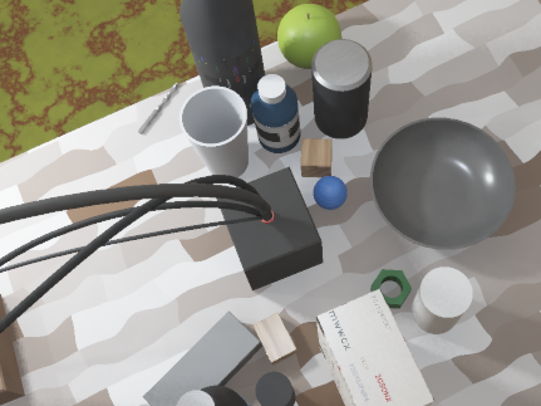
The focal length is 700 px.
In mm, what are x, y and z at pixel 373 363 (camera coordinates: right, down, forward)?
(89, 139, 601)

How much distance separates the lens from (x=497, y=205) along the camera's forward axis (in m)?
0.786

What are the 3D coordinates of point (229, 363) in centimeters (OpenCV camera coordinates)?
(-4.4, 17.0, 74.1)

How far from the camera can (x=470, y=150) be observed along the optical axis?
81.9 centimetres

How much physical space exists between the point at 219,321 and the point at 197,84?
12.48 inches

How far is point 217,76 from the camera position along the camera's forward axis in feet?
2.514

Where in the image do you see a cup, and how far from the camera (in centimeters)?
(217, 125), 82.7 centimeters

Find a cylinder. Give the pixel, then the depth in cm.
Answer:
(441, 299), 68.9 cm

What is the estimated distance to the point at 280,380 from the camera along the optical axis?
2.276 feet

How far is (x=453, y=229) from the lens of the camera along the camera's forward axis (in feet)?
2.609

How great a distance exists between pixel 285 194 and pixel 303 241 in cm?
5.7

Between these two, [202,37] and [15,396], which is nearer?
[202,37]

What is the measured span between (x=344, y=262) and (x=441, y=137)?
0.620 ft

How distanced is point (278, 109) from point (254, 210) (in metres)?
0.130

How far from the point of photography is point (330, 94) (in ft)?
2.493

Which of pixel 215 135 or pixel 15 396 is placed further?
pixel 215 135

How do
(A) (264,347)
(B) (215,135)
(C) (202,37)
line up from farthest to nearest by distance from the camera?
(B) (215,135)
(A) (264,347)
(C) (202,37)

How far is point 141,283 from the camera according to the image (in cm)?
81.0

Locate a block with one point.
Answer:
[203,366]

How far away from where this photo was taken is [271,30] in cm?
167.9

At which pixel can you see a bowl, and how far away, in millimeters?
[442, 184], 820 millimeters
